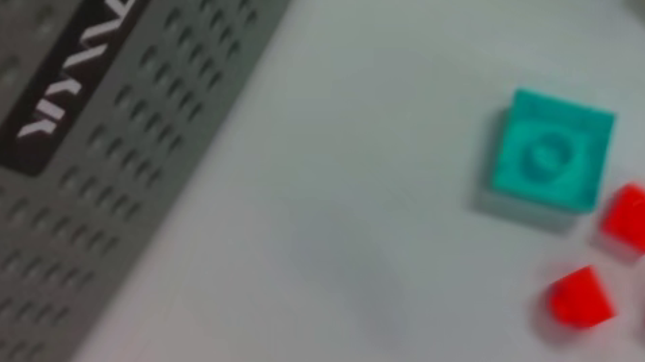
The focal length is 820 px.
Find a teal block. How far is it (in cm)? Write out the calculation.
Position in the image: (549, 162)
Endpoints: (502, 139), (603, 165)
Span in pixels = sqrt((603 - 502)^2 + (165 - 139)^2) = 104 px
True span ≈ 3.1 cm
Depth = focal length * true span / span in pixels = 820 * 3.1 / 104 = 24.4 cm
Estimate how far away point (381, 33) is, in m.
0.268
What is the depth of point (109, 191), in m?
0.195
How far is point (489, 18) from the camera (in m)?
0.271
